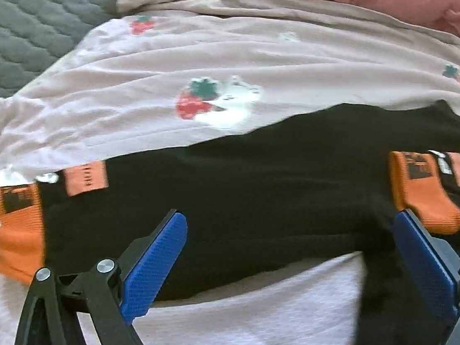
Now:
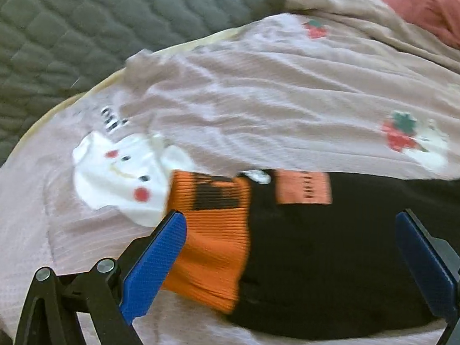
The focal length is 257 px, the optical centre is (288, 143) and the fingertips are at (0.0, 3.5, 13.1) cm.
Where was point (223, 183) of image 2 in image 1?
[19, 189]
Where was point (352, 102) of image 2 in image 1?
[149, 85]
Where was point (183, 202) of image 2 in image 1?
out of view
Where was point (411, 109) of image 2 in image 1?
[216, 72]
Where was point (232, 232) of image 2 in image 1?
[31, 225]
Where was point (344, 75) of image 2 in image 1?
[151, 61]
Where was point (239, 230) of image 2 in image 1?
[35, 223]
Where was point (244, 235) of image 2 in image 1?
[40, 226]
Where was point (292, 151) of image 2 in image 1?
[92, 148]
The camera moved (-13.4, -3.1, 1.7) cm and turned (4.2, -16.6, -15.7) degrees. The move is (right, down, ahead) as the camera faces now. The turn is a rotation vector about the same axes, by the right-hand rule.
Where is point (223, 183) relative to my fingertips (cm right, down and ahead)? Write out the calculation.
Same point in image 1: (19, 189)
Lens distortion: too large to triangulate
Estimated depth: about 15.0 cm
Right of the camera = (x - centre x) * depth / focal length = (223 - 288) * 15.0 / 257 = -3.8 cm
Down from the camera = (y - centre y) * depth / focal length = (183 - 143) * 15.0 / 257 = 2.3 cm
From the fingertips = (right, down, depth) - fingertips = (-3.8, 2.3, 15.0) - (0.0, 3.5, 13.1) = (-3.8, -1.2, 1.9) cm
Between the fingers? no
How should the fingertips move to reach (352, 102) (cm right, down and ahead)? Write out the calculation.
Same point in image 1: (149, 85)
Lens distortion: too large to triangulate
Estimated depth: about 29.1 cm
Right of the camera: about 7.5 cm
Down from the camera: about -4.9 cm
From the fingertips = (right, down, depth) - fingertips = (7.5, -4.9, 29.1) - (0.0, 3.5, 13.1) = (7.5, -8.4, 16.0) cm
Between the fingers? no
